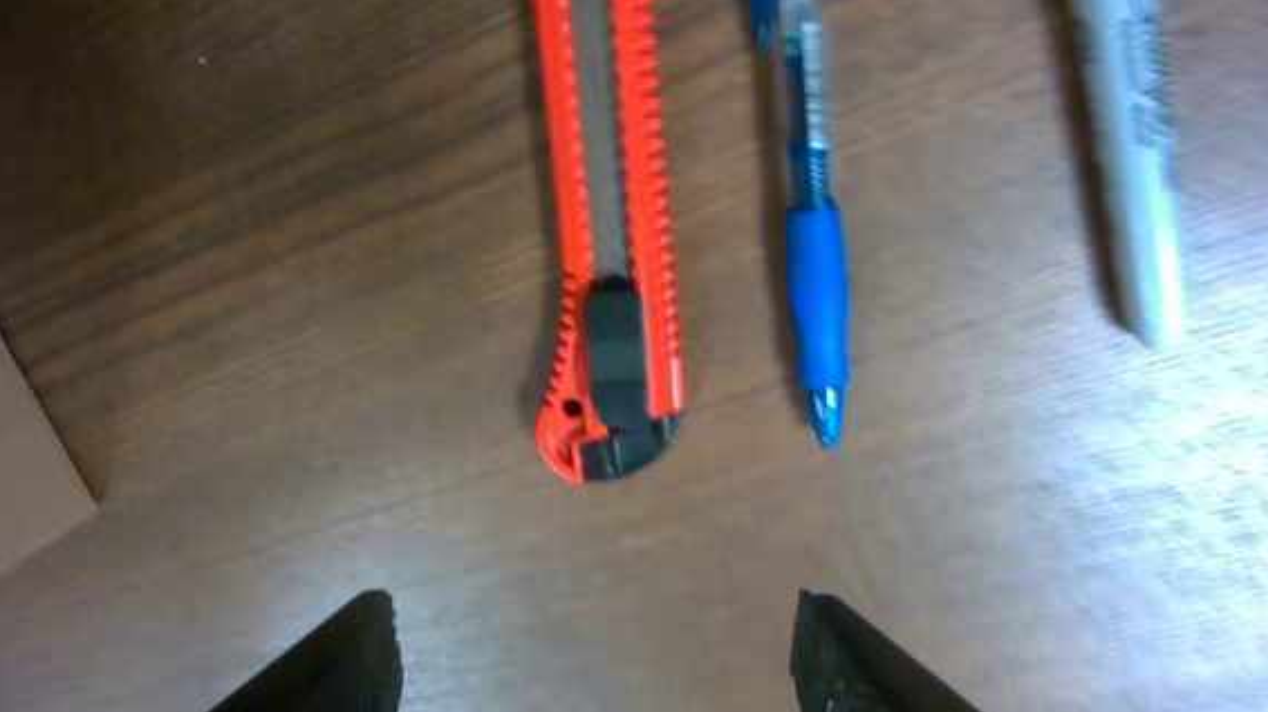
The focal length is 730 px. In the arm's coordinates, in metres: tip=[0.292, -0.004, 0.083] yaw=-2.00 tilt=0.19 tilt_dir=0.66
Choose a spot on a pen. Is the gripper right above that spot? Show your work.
Pen: pixel (1148, 280)
Going straight down, the gripper lands at: (663, 390)
Gap right in the picture: about 0.099 m
Gap up in the picture: about 0.030 m
Picture right, in the arm's axes = (cos(yaw), sin(yaw)) = (cos(-2.00), sin(-2.00)) = (-0.416, -0.909)
Picture up, in the arm's axes = (-sin(yaw), cos(yaw)) = (0.909, -0.416)
Move = gap right * picture right + gap up * picture up = 0.099 * (-0.416, -0.909) + 0.030 * (0.909, -0.416) = (-0.014, -0.102) m
Goal = tip + move = (0.292, -0.004) + (-0.014, -0.102) = (0.278, -0.106) m
Distance to move = sqrt((-0.014)^2 + (-0.102)^2) = 0.103 m
Lined up (within 0.02 m)? 0.103 >= 0.02, so no
